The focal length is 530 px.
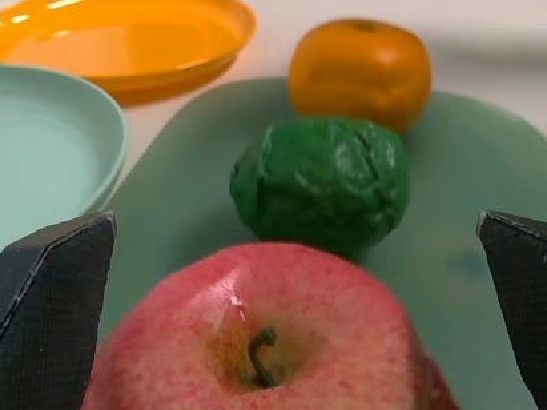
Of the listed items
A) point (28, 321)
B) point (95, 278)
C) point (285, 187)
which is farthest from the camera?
point (285, 187)

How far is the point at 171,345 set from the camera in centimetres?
10.0

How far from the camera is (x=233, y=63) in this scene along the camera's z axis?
36.9 cm

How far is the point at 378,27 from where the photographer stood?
259mm

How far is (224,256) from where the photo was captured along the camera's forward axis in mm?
124

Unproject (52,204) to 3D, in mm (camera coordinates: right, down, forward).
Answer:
(-98, 0, 228)

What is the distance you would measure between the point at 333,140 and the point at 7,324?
5.56 inches

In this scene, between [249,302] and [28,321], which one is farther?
[249,302]

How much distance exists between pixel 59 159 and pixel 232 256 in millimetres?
169

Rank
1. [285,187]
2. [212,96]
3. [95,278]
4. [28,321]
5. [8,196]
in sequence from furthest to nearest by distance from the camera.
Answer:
[212,96] > [8,196] > [285,187] > [95,278] > [28,321]

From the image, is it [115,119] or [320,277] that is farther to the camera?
[115,119]

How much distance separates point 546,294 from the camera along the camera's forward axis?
0.081m

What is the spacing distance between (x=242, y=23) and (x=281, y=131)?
0.803ft

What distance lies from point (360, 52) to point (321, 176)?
95 mm

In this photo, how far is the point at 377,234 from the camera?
194 mm

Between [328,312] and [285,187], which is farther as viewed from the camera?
[285,187]

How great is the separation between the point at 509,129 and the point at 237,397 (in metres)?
0.261

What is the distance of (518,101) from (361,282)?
26.6cm

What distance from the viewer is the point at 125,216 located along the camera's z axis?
226 millimetres

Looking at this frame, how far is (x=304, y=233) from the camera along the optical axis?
19.0 cm

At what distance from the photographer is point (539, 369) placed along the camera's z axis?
8.4cm

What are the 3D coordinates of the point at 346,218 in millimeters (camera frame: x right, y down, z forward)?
(26, 5, 186)

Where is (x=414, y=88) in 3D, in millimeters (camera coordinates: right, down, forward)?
(69, -57, 258)
